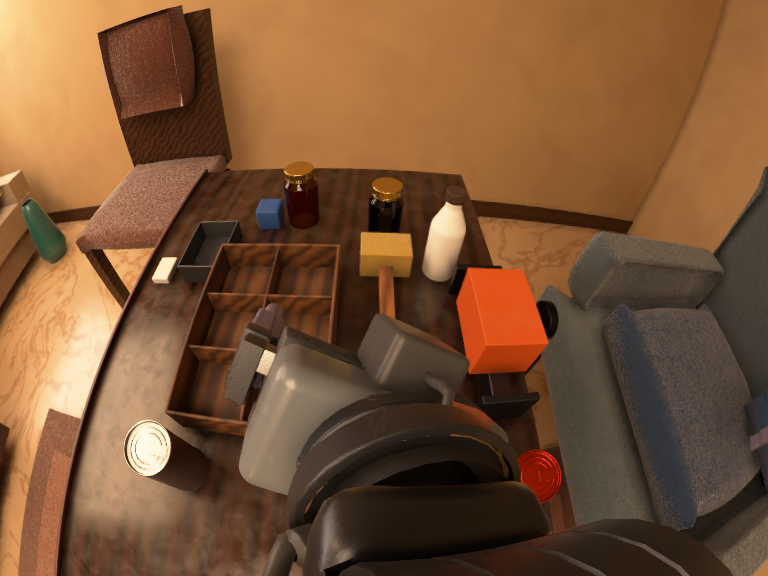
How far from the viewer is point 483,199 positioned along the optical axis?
6.735ft

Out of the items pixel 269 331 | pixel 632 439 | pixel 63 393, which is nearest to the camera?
pixel 269 331

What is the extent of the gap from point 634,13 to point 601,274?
1.629 metres

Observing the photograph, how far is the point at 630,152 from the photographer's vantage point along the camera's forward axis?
1.700 meters

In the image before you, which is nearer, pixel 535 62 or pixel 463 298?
pixel 463 298

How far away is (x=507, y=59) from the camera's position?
136.4cm

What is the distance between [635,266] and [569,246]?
1.385 metres

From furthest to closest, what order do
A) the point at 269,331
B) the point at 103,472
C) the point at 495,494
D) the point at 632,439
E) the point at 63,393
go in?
the point at 63,393
the point at 632,439
the point at 103,472
the point at 269,331
the point at 495,494

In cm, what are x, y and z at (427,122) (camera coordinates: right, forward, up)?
(23.2, 166.2, 88.4)

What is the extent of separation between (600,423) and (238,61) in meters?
2.038

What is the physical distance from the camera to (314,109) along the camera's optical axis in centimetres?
158.6

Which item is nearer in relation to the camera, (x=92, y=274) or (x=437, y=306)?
(x=437, y=306)

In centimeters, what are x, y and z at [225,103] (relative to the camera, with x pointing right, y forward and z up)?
(-85.0, 150.3, 99.0)

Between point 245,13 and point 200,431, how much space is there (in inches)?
67.75

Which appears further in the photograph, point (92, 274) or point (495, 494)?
point (92, 274)

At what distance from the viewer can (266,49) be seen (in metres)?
1.307

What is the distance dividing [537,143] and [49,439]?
3036mm

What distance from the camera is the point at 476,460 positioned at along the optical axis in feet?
0.243

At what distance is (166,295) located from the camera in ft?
1.817

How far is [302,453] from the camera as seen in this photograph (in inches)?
3.64

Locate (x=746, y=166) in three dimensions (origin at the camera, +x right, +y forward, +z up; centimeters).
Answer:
(202.7, 102.5, 68.0)

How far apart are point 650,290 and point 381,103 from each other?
4.841 ft

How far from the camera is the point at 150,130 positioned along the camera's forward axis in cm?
120.7
